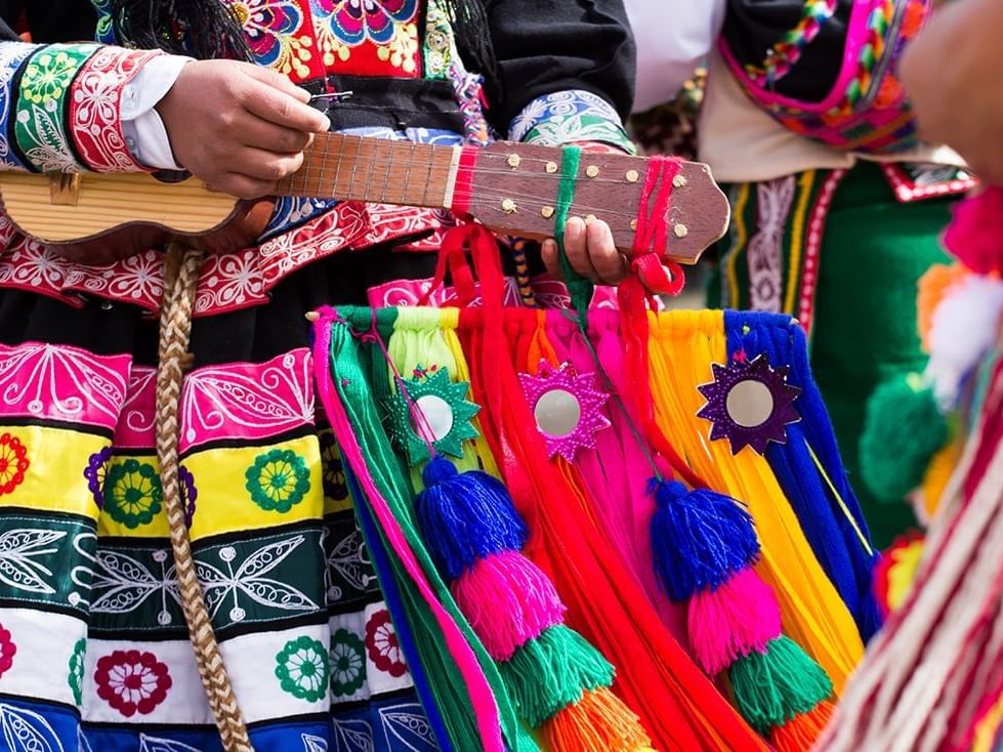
Hey, which is nearer the camera, pixel (728, 624) or the embroidered sleeve at (570, 121)? Tell me briefly.
Pixel (728, 624) is nearer.

Hey, which is nearer the camera, the green pom-pom at (901, 436) or the white shirt sleeve at (145, 113)? Tell me briefly.
The green pom-pom is nearer.

How far is the blue tassel at (466, 516) from where the picture was taken? Tell me briefly.
Depth: 1.39 metres.

how far away is the embroidered cuff at (48, 108) from the camera in this shot
Tell me briefly.
1.47 metres or so.

how far away is pixel (726, 467) from the camera in this shot
Tell me briefly.
About 1.48 metres.

depth from camera for pixel (780, 514)
Tell me briefly.
1.47 metres from the camera.

Is the pink tassel at (507, 601) in excess of 3 metres from the lens? (Y/N)
N.

